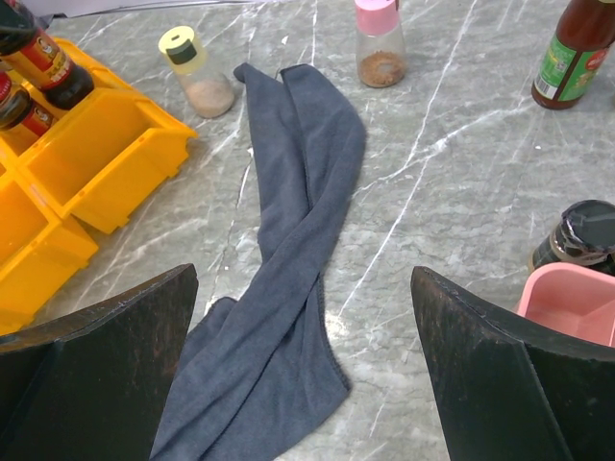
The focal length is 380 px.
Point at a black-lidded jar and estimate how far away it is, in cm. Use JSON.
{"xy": [581, 240], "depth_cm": 26.0}
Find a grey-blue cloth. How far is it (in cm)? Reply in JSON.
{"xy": [261, 379], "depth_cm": 36.0}
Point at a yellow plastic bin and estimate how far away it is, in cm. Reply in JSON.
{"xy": [45, 249], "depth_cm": 41.0}
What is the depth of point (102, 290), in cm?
45.2
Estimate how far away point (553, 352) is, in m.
0.063
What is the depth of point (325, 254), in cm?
39.8
